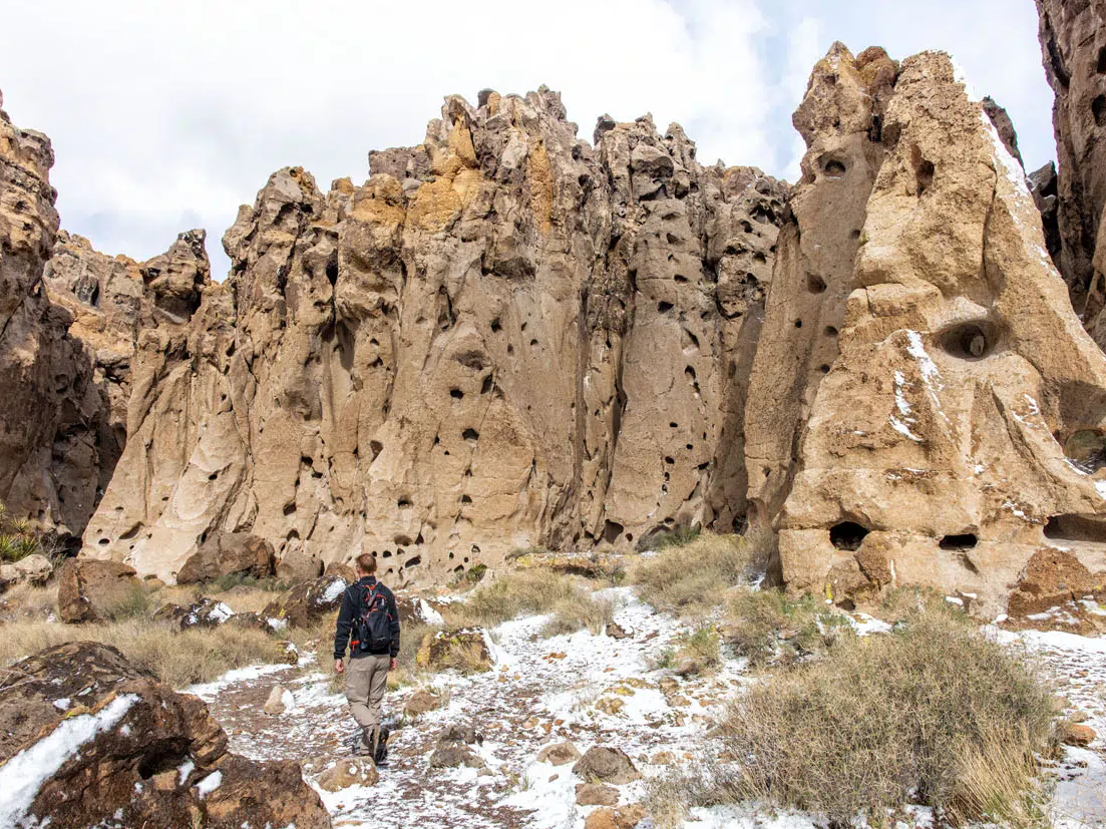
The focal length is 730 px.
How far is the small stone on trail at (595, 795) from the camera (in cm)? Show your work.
Edge pixels: (575, 793), (619, 795)
Actual size ≈ 23.9 cm
Size in the image = √((619 - 575)² + (795 - 793)²) = 44 px
Distance from the camera = focal length · actual size / size in the image = 730 · 23.9 / 44 = 396.5 cm
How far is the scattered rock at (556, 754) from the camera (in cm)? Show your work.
Edge pixels: (537, 759), (578, 750)
Actual size ≈ 26.7 cm
Size in the image = √((578 - 537)² + (759 - 750)²) = 42 px
Distance from the camera = focal length · actual size / size in the image = 730 · 26.7 / 42 = 464.1 cm
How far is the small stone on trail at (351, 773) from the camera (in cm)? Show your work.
Edge pixels: (317, 780), (377, 770)
Actual size ≈ 38.7 cm
Size in the image = √((377 - 317)² + (780 - 770)²) = 61 px
Distance from the camera = focal length · actual size / size in the image = 730 · 38.7 / 61 = 463.1 cm
